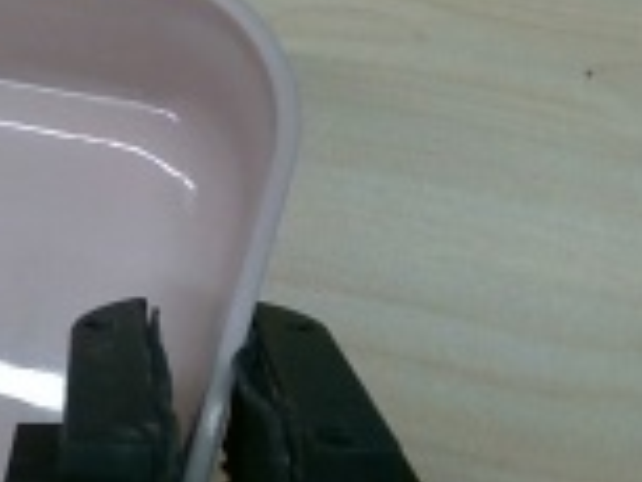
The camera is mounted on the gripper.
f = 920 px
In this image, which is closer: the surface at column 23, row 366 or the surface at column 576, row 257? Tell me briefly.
The surface at column 23, row 366 is nearer the lens.
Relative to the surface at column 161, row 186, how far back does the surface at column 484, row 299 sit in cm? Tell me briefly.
It's 4 cm farther away.
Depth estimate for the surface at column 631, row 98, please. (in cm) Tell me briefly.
It's roughly 22 cm from the lens.
